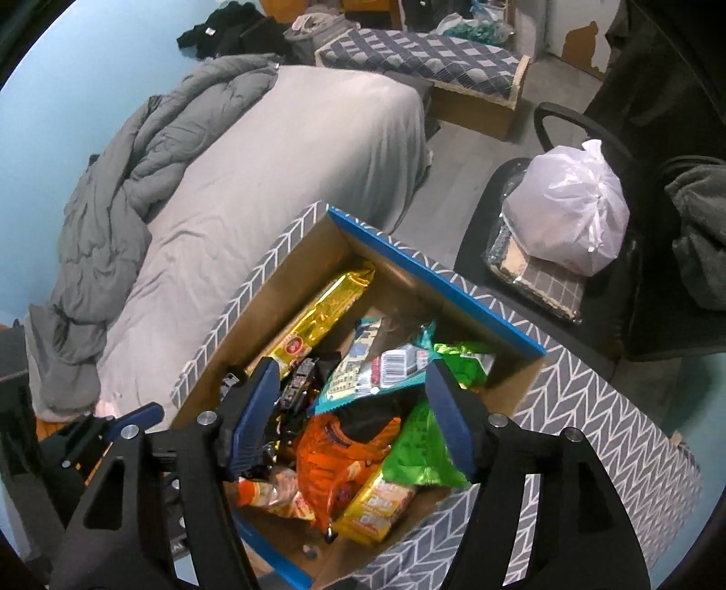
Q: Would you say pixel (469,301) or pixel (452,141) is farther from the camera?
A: Pixel (452,141).
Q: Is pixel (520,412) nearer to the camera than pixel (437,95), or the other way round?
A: Pixel (520,412).
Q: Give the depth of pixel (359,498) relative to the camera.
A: 175 millimetres.
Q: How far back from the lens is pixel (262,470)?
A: 202 millimetres.
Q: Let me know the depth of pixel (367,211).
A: 949 millimetres.
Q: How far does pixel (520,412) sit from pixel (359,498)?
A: 191 millimetres.
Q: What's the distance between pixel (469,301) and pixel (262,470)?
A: 223 millimetres.
